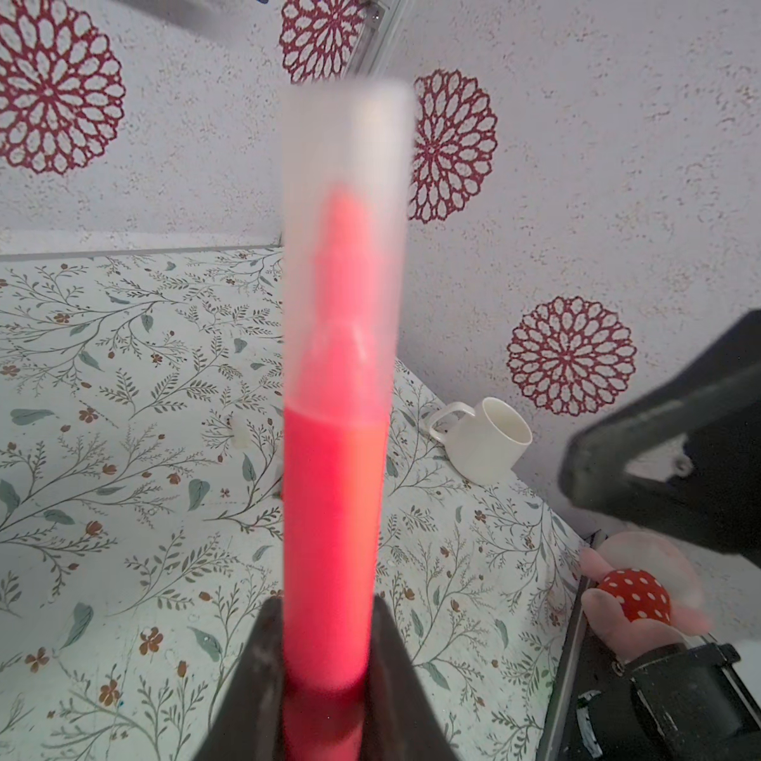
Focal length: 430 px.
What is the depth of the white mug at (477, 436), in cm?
60.7
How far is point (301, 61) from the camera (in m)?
0.650
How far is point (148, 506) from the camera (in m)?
0.374
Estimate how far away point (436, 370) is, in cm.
78.1
